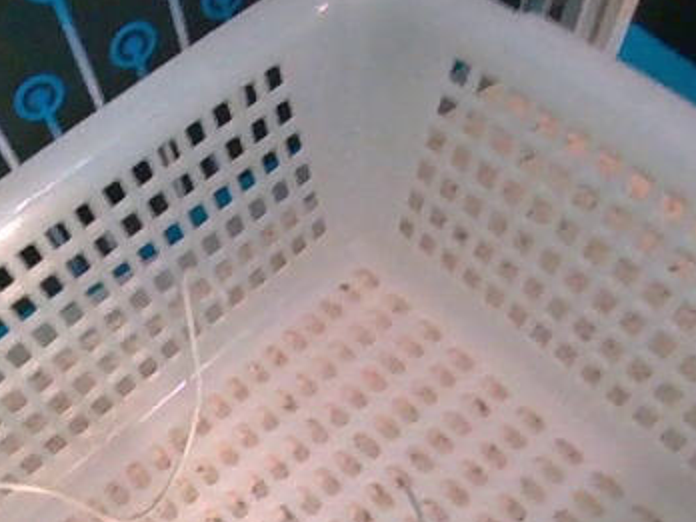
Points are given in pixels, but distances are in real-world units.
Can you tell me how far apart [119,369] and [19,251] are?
6.6 cm

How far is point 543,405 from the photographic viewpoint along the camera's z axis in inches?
10.95

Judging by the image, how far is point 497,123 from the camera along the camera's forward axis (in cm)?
25.3

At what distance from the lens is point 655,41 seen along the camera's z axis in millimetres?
393

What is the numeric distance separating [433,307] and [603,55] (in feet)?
0.352

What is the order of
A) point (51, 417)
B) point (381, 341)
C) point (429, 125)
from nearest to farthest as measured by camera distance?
point (51, 417), point (429, 125), point (381, 341)

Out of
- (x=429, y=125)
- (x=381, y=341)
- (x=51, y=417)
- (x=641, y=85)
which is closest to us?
(x=641, y=85)

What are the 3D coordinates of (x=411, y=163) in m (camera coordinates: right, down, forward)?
(0.021, -0.034, 0.285)

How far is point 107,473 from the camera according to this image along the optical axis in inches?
10.32

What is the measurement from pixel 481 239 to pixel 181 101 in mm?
115

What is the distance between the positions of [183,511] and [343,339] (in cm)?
8.5

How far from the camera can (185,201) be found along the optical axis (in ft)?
0.812

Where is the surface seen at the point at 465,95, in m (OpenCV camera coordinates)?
(0.035, -0.051, 0.255)

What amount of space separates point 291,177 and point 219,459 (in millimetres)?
102

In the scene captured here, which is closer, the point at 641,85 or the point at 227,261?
the point at 641,85

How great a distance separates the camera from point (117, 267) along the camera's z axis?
0.241 metres

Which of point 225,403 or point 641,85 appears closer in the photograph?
point 641,85

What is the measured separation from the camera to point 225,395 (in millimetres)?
279

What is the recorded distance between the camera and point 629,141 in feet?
0.735

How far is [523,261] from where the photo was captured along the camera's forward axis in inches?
10.80

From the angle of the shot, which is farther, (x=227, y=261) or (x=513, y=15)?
(x=227, y=261)

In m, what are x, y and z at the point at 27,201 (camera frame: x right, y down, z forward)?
(-0.088, -0.017, 0.208)

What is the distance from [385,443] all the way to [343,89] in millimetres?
120
